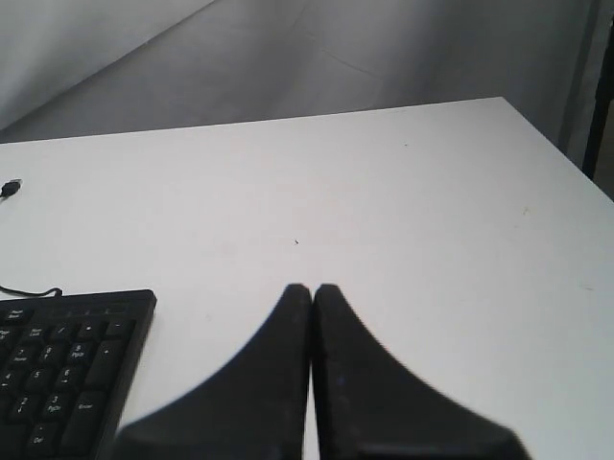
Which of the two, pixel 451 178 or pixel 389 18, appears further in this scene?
pixel 389 18

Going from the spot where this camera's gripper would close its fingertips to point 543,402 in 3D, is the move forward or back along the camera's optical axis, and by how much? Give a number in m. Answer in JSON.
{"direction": "forward", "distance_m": 0.165}

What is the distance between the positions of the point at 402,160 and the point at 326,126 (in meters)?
0.14

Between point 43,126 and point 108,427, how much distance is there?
76.8 cm

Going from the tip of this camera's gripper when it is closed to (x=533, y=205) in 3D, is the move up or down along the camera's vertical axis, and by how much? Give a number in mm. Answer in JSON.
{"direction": "up", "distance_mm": 38}

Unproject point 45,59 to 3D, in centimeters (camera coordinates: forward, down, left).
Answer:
(81.2, -25.6, 44.3)

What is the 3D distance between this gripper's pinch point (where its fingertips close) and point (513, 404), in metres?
0.22

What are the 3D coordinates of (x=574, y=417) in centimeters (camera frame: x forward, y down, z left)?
(27.7, 12.0, -15.5)

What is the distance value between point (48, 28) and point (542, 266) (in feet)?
2.65

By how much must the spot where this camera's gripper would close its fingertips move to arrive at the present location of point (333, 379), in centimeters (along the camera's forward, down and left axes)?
(-4.7, -0.8, -0.3)

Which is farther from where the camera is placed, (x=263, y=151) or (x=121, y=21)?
(x=121, y=21)

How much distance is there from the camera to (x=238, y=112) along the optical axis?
899 mm

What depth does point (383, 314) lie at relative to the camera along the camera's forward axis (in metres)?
0.35

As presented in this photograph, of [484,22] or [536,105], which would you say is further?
[536,105]

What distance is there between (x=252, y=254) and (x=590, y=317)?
266 millimetres

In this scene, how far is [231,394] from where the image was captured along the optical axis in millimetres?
66

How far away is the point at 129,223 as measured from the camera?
0.48 m

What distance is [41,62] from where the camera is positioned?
815 mm

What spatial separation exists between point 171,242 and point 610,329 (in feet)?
1.19

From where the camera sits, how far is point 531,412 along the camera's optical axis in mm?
281

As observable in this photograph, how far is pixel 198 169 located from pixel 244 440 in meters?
0.53

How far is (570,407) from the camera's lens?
0.922 feet

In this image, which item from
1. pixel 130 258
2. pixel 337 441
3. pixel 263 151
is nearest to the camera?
pixel 337 441

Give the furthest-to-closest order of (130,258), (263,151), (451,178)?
(263,151)
(451,178)
(130,258)

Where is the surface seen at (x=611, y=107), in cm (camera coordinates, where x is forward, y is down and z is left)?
(78.7, -16.9, -50.4)

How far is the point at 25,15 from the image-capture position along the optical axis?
0.76m

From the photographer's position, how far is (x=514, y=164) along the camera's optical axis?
51.8cm
